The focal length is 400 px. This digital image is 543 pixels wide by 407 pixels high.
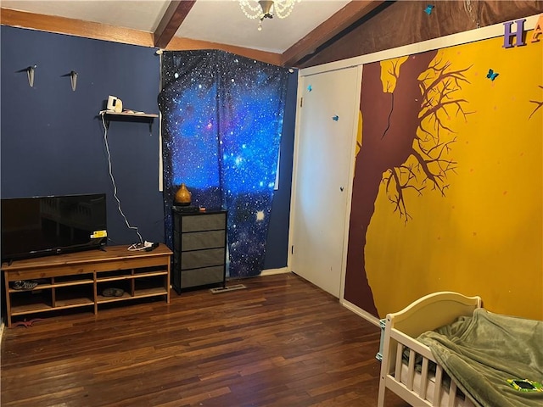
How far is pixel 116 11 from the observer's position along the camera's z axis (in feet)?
10.3

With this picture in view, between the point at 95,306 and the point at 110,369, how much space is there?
0.83 meters

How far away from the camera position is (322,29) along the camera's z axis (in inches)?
140

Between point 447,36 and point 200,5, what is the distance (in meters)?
1.85

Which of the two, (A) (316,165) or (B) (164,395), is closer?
(B) (164,395)

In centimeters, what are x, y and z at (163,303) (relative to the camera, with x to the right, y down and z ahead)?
(-94, 87, 352)

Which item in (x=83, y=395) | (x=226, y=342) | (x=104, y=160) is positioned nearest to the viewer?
(x=83, y=395)

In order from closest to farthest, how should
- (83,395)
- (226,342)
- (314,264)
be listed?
(83,395), (226,342), (314,264)

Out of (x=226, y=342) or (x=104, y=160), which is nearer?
(x=226, y=342)

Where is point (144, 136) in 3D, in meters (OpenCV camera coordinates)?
(-1.14, -0.60, 3.63)

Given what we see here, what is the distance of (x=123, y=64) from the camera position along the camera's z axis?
346 centimetres

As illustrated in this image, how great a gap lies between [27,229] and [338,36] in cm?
303

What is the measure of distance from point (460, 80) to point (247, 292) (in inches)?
99.3

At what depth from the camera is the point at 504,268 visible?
2.35 metres

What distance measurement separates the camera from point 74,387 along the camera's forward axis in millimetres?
2311

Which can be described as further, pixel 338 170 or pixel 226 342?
pixel 338 170

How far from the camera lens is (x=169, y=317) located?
3.25 meters

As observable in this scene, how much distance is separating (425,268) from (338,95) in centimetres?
174

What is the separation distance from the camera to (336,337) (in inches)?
122

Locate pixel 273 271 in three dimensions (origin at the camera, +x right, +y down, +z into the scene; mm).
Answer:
(23, 755, 4465)

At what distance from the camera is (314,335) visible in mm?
3096

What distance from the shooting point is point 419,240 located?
291 cm

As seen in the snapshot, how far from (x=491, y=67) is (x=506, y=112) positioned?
30 cm
